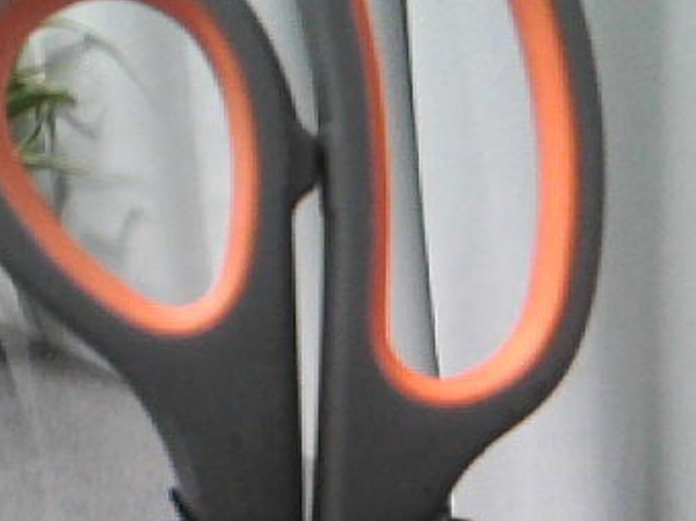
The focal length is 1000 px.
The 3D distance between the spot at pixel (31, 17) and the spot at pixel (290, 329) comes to 4.7 cm.
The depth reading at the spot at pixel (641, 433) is 45.8 cm.
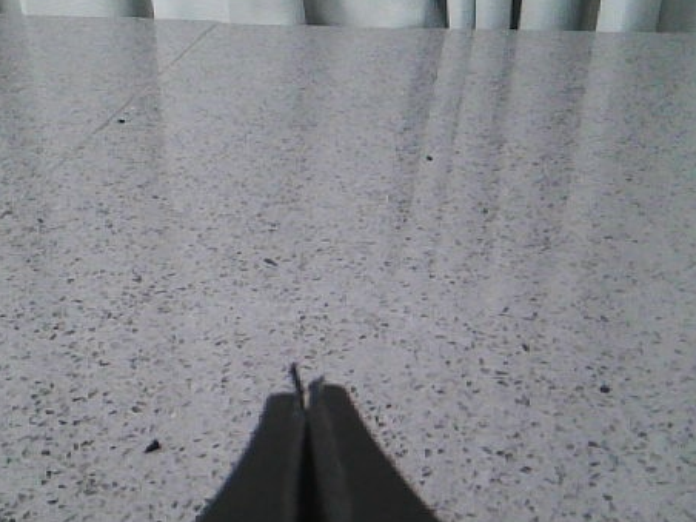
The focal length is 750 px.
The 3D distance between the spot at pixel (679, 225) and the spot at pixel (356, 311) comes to 14.6 cm.
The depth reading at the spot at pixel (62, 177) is 35.4 cm.
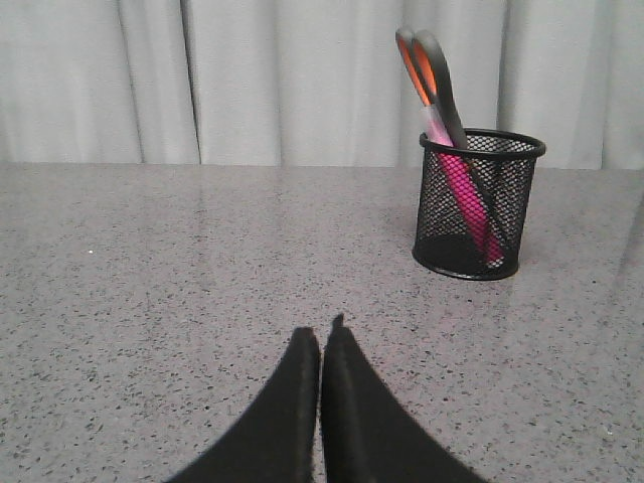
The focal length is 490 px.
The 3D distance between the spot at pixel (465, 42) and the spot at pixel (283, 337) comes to 48.3 cm.
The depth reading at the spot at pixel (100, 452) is 21.1 cm.
